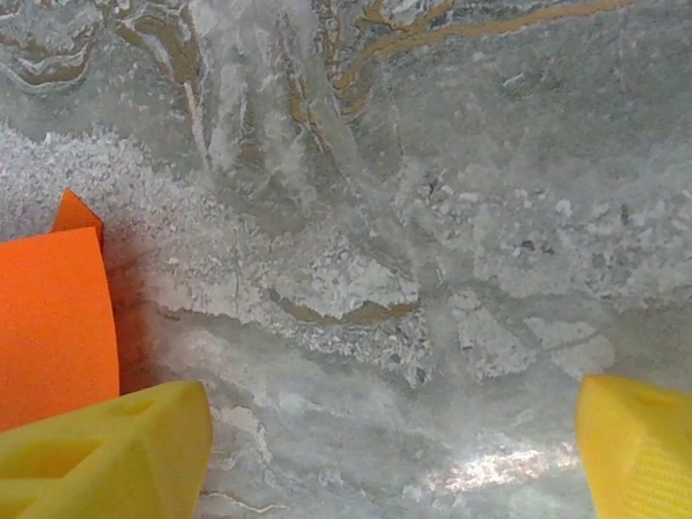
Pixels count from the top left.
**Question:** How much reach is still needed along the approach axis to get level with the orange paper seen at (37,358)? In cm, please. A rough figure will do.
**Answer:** 5

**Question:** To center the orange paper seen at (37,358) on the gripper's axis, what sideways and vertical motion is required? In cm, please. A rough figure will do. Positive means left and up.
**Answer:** [10, -3]

